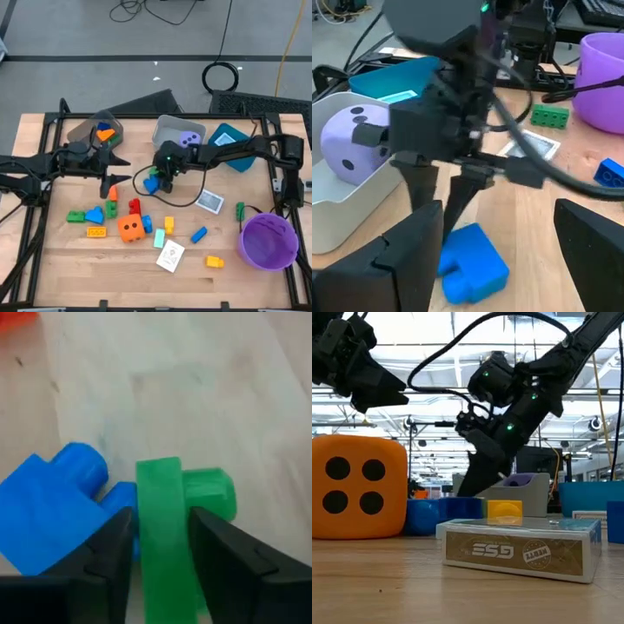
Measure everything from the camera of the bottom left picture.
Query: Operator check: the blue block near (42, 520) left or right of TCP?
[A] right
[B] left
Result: B
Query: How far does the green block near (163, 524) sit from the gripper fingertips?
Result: 0.007 meters
